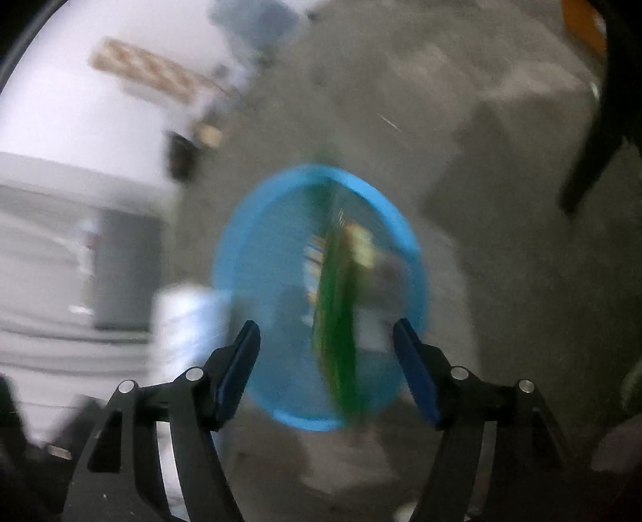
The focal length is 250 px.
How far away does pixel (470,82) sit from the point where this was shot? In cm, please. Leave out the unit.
35.3
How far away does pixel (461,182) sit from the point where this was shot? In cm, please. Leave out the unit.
36.4
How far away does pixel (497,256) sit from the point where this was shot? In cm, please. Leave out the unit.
31.5
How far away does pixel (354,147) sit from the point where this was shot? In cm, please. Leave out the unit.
50.1
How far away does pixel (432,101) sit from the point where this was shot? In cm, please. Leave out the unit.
40.5
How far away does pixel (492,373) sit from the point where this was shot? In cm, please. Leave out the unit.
29.0
